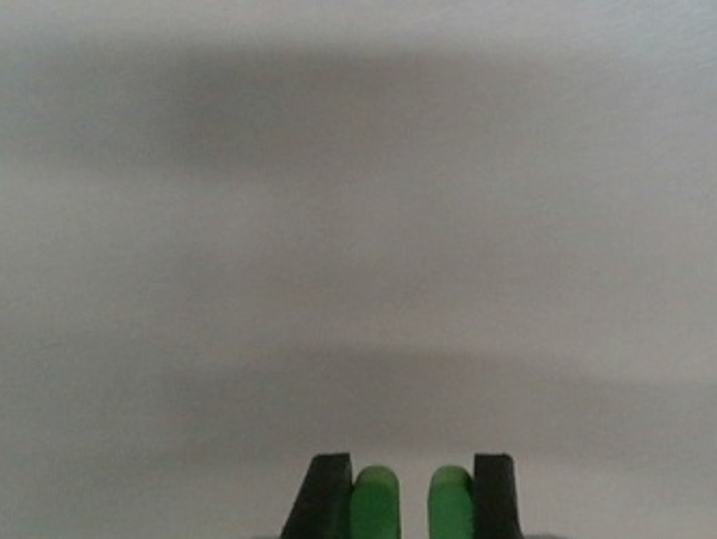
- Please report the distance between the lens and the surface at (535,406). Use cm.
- about 21.9 cm
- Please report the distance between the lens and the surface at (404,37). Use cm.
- about 19.7 cm
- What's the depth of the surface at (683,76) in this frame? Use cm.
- about 18.9 cm
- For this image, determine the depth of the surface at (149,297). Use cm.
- about 22.7 cm
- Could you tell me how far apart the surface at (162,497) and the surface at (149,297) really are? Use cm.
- about 5.8 cm
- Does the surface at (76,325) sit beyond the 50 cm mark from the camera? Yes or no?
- no
